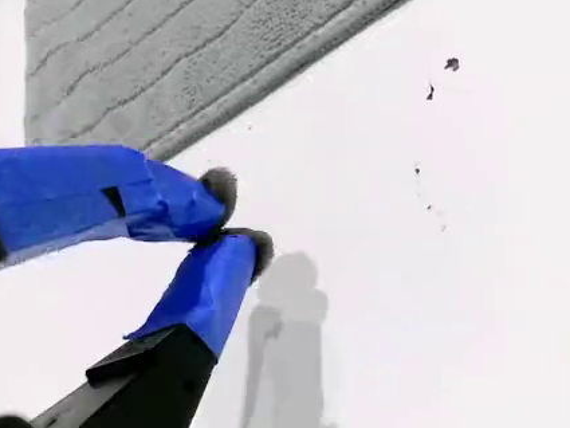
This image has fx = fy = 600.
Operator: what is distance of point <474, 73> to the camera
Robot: 5.8 inches
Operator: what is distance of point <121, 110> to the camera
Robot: 9.5 inches
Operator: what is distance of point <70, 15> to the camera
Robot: 11.8 inches
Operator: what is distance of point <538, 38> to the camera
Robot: 5.4 inches
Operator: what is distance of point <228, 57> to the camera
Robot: 8.2 inches
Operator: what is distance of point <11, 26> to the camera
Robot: 13.6 inches
